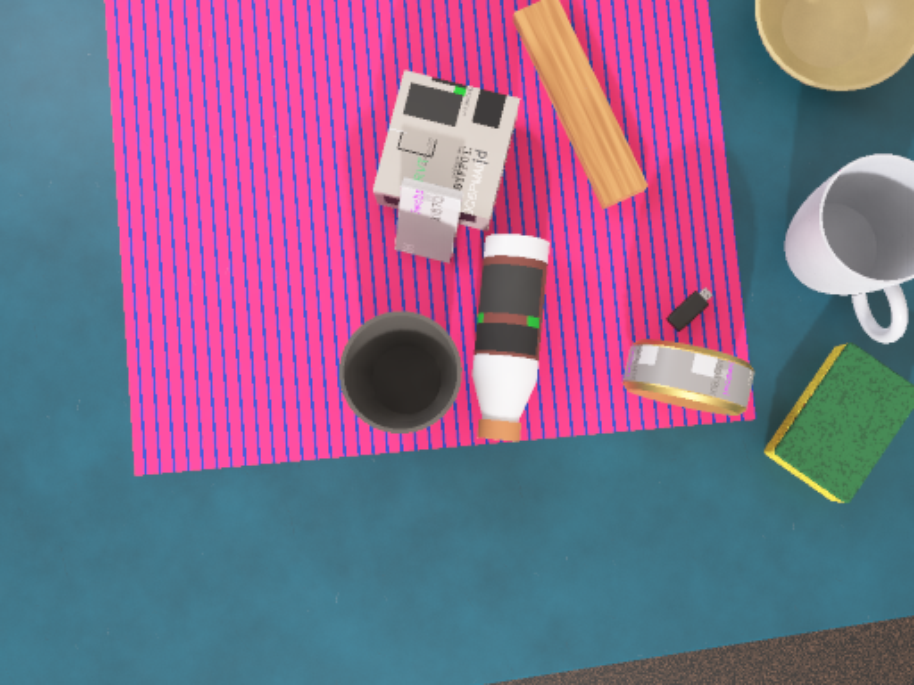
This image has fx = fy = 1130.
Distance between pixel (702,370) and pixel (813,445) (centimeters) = 11.4
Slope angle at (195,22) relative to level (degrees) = 0
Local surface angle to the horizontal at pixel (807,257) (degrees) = 87
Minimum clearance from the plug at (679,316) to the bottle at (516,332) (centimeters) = 9.2
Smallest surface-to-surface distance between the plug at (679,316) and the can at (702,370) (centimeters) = 1.7
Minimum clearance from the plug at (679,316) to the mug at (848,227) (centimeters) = 6.0
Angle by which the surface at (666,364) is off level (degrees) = 31
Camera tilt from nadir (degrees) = 5
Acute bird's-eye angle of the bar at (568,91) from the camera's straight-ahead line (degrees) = 21
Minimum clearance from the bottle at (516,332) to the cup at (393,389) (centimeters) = 1.5
